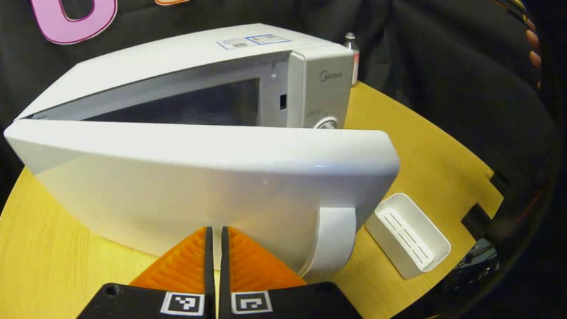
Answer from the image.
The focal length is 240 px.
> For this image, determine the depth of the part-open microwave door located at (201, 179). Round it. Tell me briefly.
Close to 11 centimetres.
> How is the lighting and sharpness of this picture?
The picture is fairly well lit but a little soft, with bright highlights on the white surfaces.
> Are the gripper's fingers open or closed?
Closed, or nearly so
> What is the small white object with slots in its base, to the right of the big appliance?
It is a small white plastic container, like a little basket or tray.
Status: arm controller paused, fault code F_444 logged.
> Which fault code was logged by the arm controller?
F_444
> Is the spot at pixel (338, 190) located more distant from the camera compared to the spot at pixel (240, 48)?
no
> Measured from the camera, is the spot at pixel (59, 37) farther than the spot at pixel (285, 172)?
yes
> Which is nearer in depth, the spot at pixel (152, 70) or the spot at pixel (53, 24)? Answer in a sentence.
It's the spot at pixel (152, 70).
